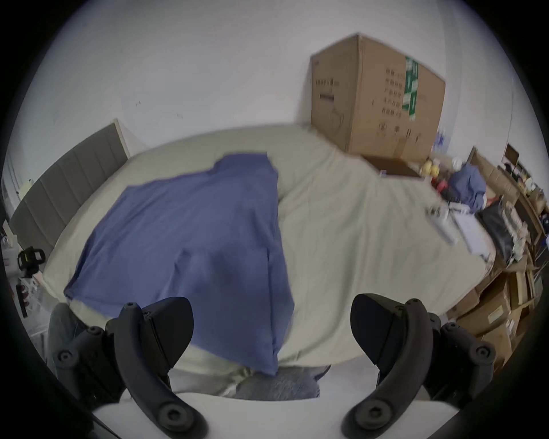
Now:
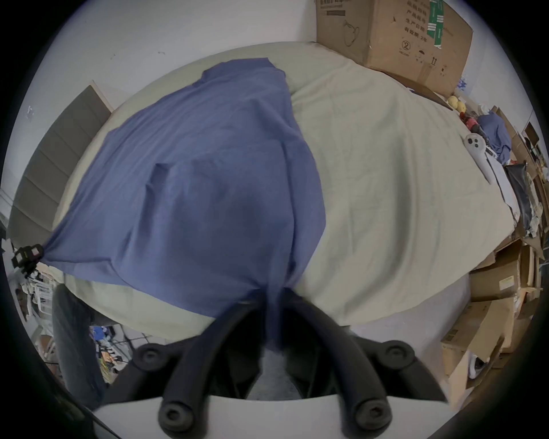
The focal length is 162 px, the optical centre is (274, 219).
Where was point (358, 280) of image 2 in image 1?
[308, 337]
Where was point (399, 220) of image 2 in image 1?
[342, 300]
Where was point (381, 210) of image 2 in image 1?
[329, 294]
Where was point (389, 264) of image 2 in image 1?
[331, 328]
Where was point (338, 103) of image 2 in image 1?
[313, 208]
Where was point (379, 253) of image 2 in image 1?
[324, 321]
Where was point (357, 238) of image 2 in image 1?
[309, 312]
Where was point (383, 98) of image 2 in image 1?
[352, 194]
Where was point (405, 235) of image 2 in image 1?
[346, 309]
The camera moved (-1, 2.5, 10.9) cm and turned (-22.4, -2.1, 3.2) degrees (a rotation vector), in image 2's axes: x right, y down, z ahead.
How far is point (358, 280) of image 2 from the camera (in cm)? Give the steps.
Same point in image 1: (308, 337)
Lens distortion: too large to triangulate
Depth ≈ 12.0 cm
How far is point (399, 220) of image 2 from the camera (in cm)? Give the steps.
Same point in image 1: (342, 300)
Lens distortion: too large to triangulate
Depth ≈ 13.4 cm
